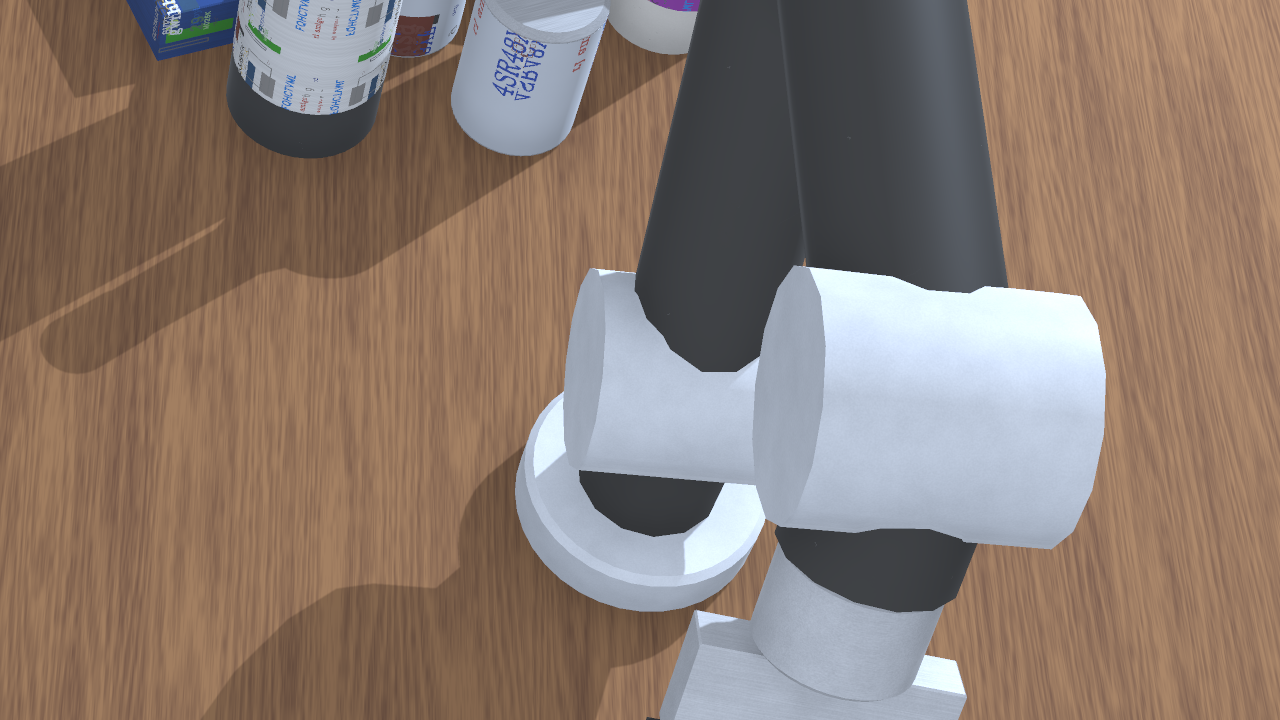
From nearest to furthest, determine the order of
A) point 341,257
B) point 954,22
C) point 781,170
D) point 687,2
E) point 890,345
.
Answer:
point 890,345
point 954,22
point 781,170
point 341,257
point 687,2

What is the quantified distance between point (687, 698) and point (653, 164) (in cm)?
55.3

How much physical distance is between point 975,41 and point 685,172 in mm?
505

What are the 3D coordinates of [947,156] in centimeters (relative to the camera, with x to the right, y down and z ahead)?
(12.0, -8.0, 102.6)

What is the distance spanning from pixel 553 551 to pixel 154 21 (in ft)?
1.30

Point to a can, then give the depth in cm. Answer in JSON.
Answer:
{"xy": [525, 71], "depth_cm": 147.0}

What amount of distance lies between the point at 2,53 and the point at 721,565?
50.9 cm

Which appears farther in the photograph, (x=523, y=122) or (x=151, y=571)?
(x=523, y=122)

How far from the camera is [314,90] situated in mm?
1451

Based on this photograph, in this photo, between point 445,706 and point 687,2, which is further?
point 687,2

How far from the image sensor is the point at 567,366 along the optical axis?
4.430 ft

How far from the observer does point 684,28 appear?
1.59 meters

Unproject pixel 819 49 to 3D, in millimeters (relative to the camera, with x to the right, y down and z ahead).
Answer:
(72, -125, 1054)

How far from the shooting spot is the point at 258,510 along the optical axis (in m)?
1.36

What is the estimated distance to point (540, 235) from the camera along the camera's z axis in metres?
1.51

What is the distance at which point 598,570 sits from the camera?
53.34 inches

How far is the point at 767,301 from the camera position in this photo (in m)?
1.25

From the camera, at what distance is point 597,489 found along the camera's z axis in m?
1.36
